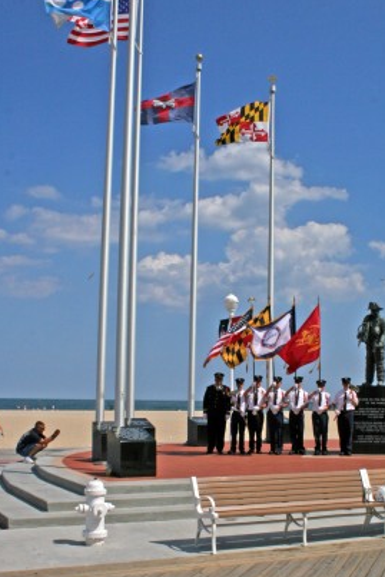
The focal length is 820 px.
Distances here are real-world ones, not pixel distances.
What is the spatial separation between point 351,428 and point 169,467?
5395mm

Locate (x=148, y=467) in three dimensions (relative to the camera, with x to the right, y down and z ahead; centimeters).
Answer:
(-72, 289, 1313)

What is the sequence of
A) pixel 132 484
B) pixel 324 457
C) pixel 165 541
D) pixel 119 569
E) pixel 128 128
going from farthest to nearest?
pixel 324 457 → pixel 128 128 → pixel 132 484 → pixel 165 541 → pixel 119 569

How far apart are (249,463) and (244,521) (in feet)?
19.5

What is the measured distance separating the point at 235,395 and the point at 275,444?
1.52 metres

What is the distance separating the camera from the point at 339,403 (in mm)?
18754

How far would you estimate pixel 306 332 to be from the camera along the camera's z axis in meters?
19.4

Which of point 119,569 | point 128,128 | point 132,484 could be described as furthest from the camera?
point 128,128

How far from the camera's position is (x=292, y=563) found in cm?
827

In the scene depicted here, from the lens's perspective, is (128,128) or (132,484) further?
(128,128)

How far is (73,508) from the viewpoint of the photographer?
11.2m

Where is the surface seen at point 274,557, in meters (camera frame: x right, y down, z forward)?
(0.86, 2.85, 8.51)

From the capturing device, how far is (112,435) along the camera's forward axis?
13.6m

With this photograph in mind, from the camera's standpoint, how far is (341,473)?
421 inches

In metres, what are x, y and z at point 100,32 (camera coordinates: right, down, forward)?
(-1.90, -5.31, 17.58)

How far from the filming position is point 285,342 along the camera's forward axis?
20.0m

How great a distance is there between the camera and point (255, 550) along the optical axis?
8.95 metres

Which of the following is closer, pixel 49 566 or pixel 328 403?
pixel 49 566

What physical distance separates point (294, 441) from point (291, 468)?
456cm

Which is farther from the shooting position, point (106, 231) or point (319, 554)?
point (106, 231)

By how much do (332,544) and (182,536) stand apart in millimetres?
1934

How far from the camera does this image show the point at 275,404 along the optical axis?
19.2 metres

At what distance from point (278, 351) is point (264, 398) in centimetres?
137
